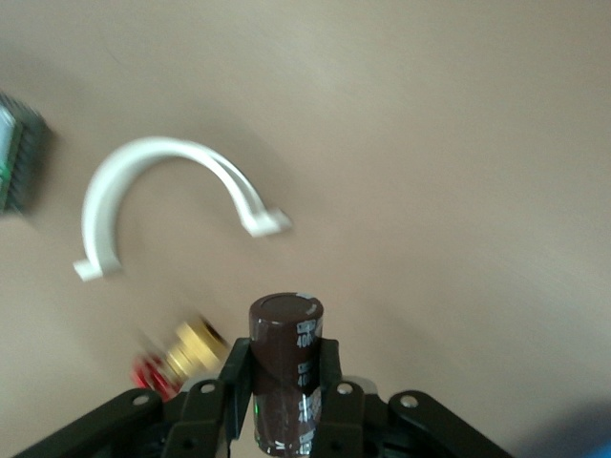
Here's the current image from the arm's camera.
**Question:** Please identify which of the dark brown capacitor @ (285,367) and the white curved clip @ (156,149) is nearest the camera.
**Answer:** the dark brown capacitor

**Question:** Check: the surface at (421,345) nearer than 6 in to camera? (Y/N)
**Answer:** N

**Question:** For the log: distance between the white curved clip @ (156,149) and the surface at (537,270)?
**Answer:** 12 in

